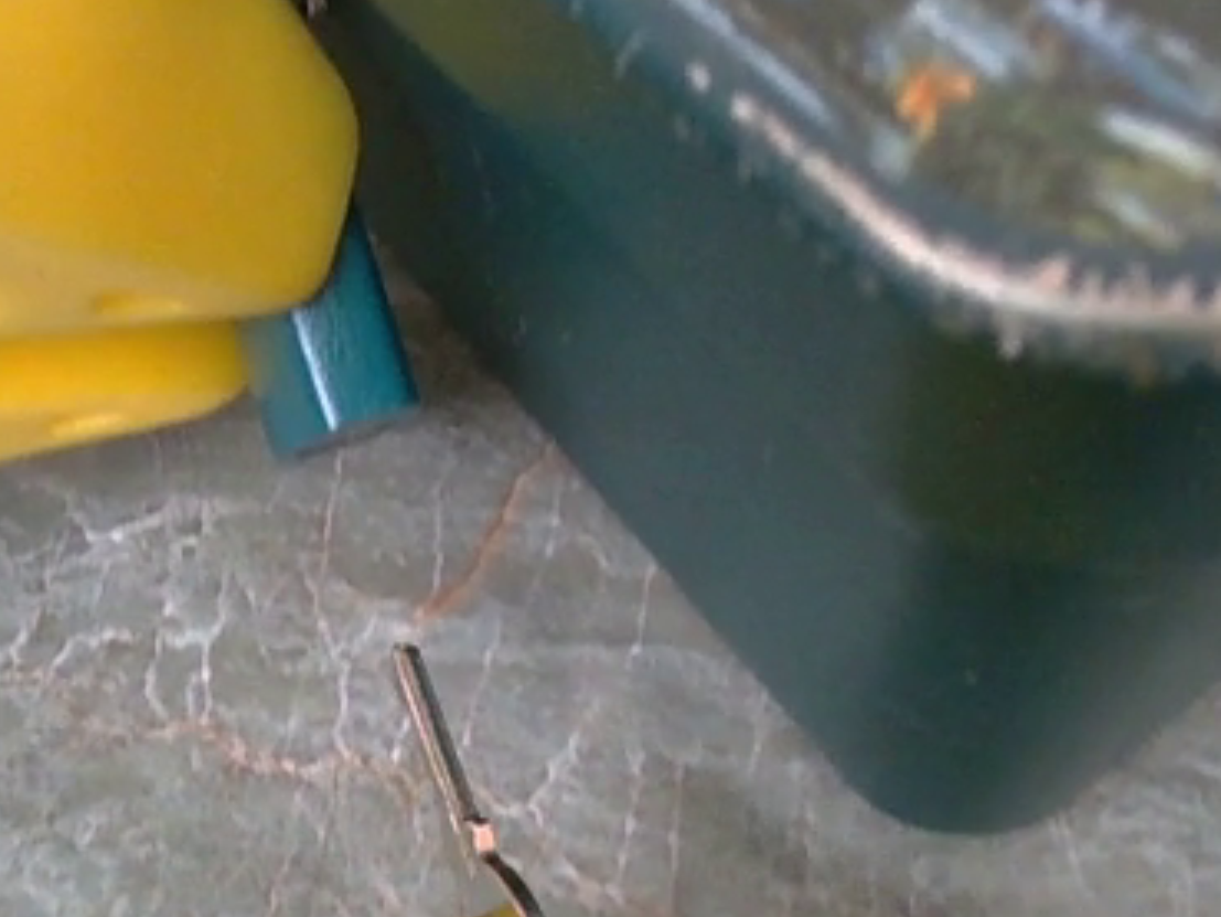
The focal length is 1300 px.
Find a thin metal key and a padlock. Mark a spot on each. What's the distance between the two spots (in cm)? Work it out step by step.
Thin metal key: at (454, 786), depth ~ 11.5 cm
Padlock: at (322, 372), depth ~ 8.9 cm
Difference across the image ~ 3.5 cm
Depth difference = 11.5 - 8.9 = 2.6 cm
Total distance = sqrt(difference across the image**2 + depth difference**2) = sqrt(3.5**2 + 2.6**2) = 4.4 cm
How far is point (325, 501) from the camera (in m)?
0.131
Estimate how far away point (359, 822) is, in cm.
11.6
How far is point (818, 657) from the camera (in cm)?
8.9
